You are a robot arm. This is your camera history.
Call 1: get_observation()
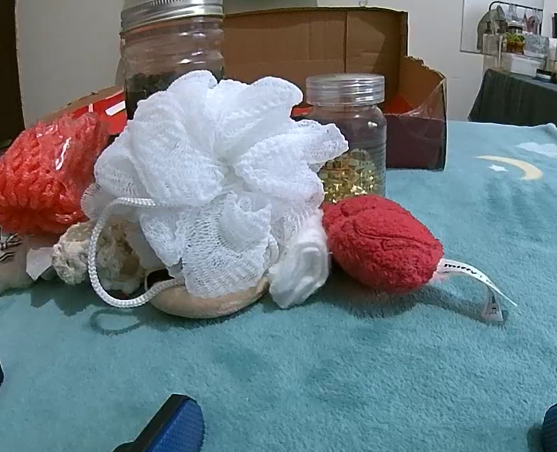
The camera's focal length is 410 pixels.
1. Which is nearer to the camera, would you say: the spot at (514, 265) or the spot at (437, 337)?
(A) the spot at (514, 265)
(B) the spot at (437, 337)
(B)
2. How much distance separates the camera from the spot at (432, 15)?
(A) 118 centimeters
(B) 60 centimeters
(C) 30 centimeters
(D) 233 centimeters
(A)
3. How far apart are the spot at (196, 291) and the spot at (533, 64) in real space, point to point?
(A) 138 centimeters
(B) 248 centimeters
(A)
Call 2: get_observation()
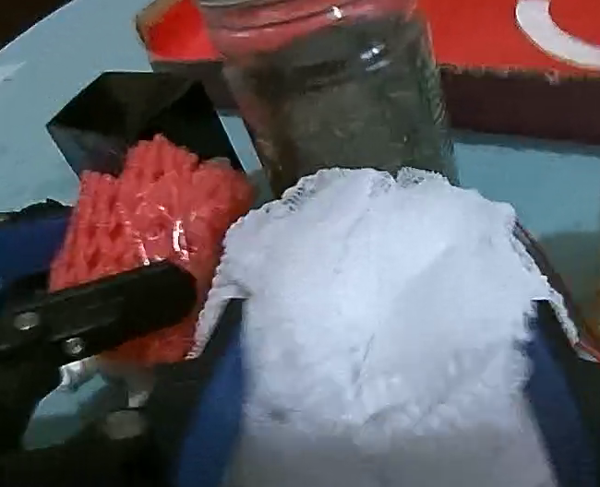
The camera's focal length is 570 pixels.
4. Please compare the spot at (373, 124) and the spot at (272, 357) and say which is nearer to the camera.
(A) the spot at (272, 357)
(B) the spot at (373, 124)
(A)
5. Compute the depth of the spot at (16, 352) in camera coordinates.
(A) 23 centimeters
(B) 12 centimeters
(B)
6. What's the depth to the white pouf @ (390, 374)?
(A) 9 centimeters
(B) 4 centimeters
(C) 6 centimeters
(A)
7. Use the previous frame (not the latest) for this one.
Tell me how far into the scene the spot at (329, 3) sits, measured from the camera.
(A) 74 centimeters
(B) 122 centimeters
(B)
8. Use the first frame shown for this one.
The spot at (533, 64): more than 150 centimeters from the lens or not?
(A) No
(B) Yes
(A)
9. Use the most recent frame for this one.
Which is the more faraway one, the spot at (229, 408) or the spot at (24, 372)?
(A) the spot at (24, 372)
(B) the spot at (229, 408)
(A)
